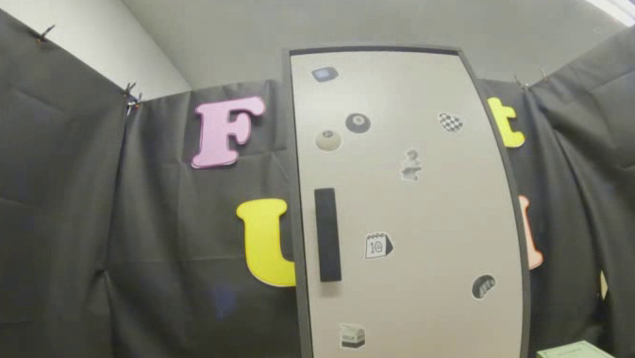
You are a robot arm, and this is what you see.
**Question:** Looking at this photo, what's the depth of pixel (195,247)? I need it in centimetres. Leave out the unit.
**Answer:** 95.2

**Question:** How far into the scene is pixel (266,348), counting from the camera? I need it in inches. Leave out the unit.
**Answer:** 32.3

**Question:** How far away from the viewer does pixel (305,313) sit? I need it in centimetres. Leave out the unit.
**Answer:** 42.4

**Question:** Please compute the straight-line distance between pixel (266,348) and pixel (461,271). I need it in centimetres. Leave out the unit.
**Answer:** 72.5

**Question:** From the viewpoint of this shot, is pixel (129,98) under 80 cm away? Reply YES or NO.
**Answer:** NO

